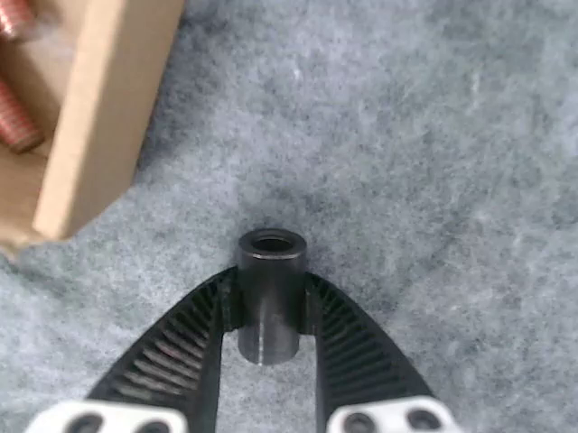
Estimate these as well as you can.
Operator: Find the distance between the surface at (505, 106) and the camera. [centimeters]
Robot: 11.0 centimeters
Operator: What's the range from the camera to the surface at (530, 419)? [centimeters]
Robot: 13.4 centimeters
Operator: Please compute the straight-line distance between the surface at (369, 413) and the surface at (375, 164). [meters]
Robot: 0.065 meters
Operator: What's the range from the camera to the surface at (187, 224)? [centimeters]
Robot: 11.8 centimeters
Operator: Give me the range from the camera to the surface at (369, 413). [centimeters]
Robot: 7.5 centimeters
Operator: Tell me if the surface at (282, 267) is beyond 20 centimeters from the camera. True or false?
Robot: false
